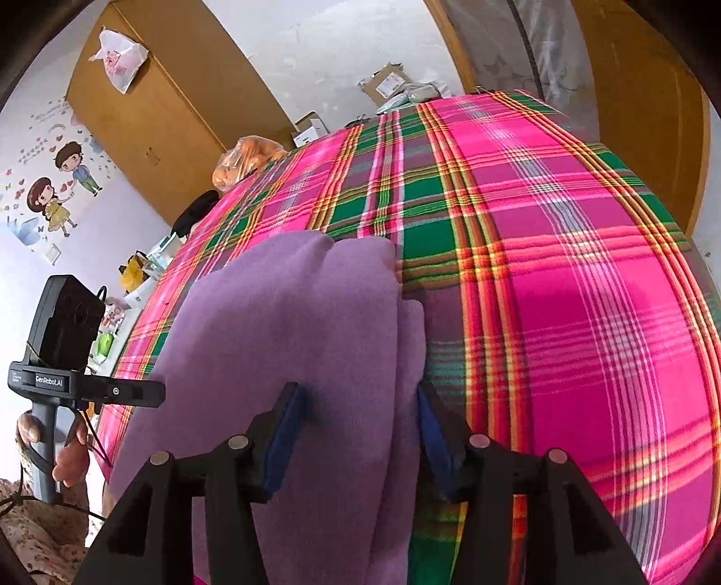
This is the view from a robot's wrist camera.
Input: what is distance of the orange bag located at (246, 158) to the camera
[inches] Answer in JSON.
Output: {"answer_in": 30.5}
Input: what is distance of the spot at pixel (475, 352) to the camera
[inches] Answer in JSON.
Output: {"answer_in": 4.9}
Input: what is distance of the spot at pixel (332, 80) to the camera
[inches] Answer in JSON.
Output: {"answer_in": 40.1}
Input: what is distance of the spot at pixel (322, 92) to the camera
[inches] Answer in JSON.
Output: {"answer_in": 42.7}
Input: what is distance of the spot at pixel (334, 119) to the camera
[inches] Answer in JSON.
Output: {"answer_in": 48.0}
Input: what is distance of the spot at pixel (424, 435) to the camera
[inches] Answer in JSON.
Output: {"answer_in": 3.8}
